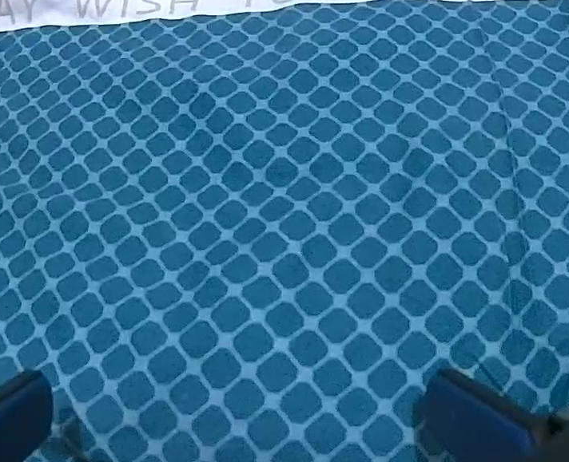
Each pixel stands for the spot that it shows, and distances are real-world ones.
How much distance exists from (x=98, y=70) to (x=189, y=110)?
53 mm

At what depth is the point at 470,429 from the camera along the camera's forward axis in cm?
11.7

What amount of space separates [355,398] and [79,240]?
0.11m

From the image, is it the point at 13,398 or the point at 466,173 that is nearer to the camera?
the point at 13,398

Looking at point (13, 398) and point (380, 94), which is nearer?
point (13, 398)

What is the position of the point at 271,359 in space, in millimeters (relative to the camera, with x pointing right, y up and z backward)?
(-4, -37, -169)

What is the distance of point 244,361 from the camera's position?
0.554 feet

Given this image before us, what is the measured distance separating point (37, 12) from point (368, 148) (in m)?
0.18

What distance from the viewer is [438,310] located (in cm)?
17.1

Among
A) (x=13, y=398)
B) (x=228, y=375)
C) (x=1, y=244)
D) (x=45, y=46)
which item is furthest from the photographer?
(x=45, y=46)

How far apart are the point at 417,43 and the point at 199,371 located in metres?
0.15

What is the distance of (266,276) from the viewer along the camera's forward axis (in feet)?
0.60

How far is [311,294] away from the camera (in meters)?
0.18

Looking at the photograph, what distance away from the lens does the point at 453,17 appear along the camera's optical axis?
0.24 metres

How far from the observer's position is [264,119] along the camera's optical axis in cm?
22.0

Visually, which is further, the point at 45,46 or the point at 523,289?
the point at 45,46

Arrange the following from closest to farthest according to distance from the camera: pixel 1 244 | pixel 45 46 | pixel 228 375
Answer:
pixel 228 375
pixel 1 244
pixel 45 46

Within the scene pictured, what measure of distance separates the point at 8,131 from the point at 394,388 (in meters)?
0.19

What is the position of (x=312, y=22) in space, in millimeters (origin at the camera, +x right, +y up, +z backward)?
(13, 89, -244)

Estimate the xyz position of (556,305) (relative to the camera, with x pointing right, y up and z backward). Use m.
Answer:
(0.082, -0.022, -0.165)

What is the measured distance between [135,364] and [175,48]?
143 mm

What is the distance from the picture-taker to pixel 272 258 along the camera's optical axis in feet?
0.61

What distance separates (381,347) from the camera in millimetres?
167
